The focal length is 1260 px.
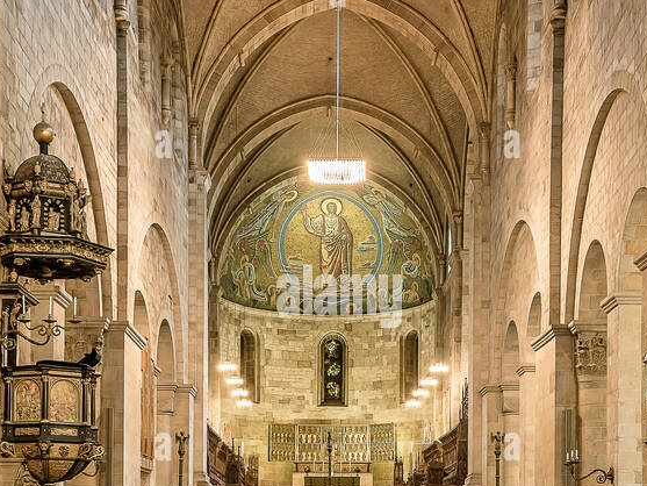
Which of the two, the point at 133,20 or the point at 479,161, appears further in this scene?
the point at 479,161

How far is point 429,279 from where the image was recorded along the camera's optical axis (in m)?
41.9

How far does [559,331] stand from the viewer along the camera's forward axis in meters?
20.4

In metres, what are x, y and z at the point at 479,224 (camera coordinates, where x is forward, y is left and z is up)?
(31.00, -3.83, 0.43)

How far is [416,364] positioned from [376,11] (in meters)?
15.9

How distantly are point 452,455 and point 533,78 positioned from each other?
13.4 m

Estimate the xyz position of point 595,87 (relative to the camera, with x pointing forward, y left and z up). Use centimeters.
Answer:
(1870, -400, 227)

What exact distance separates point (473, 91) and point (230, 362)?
15.6 metres

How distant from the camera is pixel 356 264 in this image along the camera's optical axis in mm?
43083

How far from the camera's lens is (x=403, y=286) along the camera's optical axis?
42717mm

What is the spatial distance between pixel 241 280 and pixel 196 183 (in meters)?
11.3

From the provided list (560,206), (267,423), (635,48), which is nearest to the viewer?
(635,48)

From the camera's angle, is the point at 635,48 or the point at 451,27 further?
the point at 451,27

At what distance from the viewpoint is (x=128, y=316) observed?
70.0 ft

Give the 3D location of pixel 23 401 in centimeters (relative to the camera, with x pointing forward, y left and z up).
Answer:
(1309, 313, -166)

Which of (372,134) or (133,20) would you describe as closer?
(133,20)

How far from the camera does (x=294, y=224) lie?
42.7 m

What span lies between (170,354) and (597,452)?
12374mm

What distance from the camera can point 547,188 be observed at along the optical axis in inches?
862

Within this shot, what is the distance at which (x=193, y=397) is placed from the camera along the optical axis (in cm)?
3033

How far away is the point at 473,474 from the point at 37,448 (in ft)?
56.5

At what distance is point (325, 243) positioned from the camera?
140ft

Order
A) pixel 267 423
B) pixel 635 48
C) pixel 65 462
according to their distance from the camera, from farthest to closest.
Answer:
pixel 267 423
pixel 635 48
pixel 65 462
